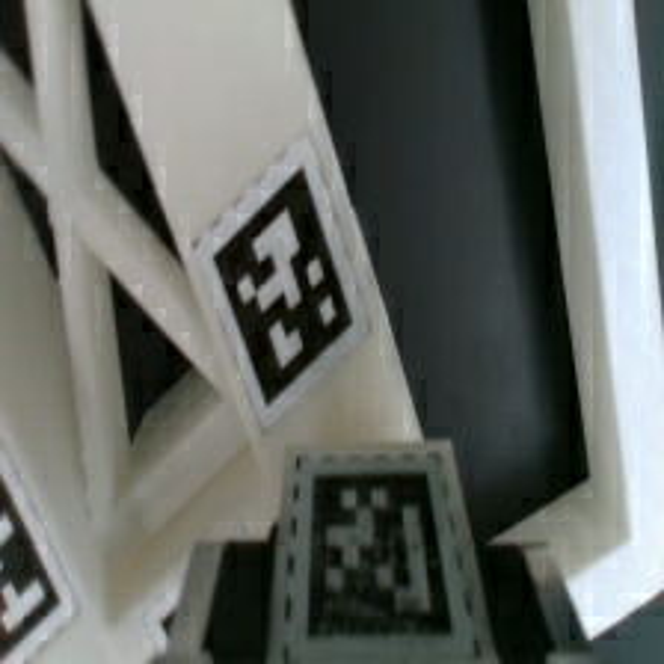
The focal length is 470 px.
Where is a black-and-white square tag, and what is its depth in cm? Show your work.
Location: (277, 271)
Edge pixels: (216, 308), (347, 261)
Size in the image = √((347 - 216)² + (308 - 261)²) = 139 px
Real size ≈ 2.8 cm
Distance = focal length · real size / size in the image = 470 · 2.8 / 139 = 9.5 cm
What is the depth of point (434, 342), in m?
0.200
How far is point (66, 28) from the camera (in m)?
0.098
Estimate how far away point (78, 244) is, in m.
0.103
